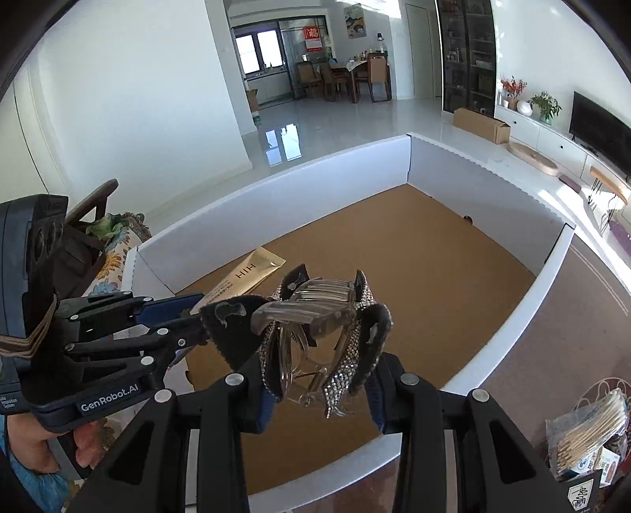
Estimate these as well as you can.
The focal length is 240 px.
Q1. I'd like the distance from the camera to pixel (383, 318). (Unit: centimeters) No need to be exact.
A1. Approximately 8 cm.

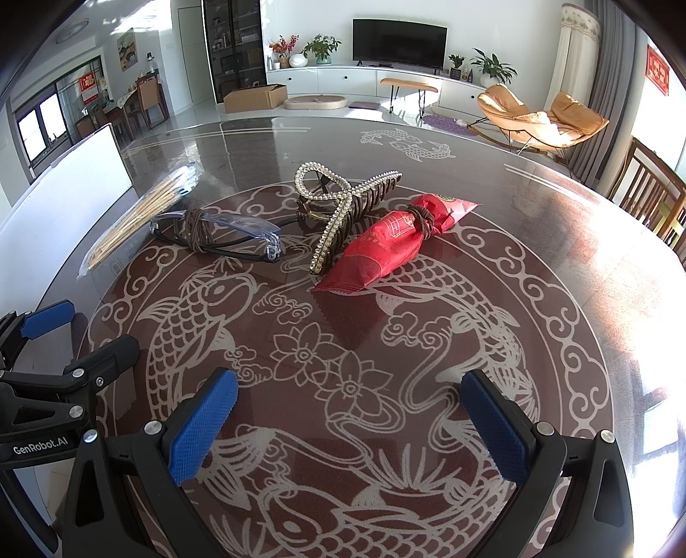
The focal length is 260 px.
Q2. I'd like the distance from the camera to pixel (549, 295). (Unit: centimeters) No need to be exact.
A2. Approximately 14 cm.

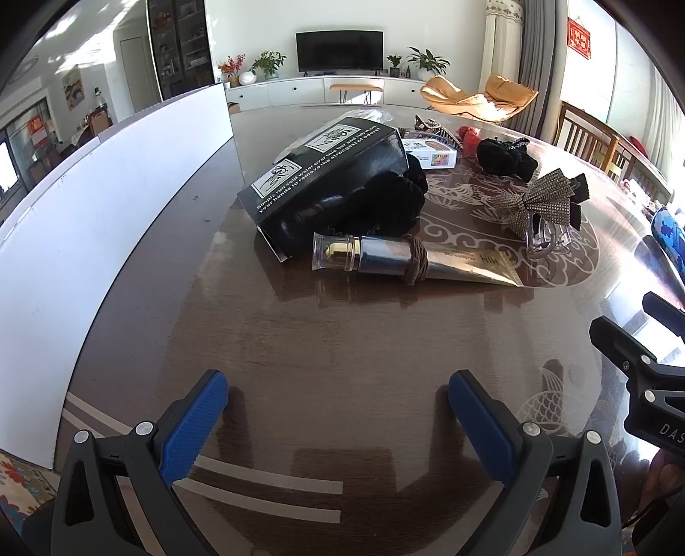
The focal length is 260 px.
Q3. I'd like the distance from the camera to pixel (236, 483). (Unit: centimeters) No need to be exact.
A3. Approximately 9 cm.

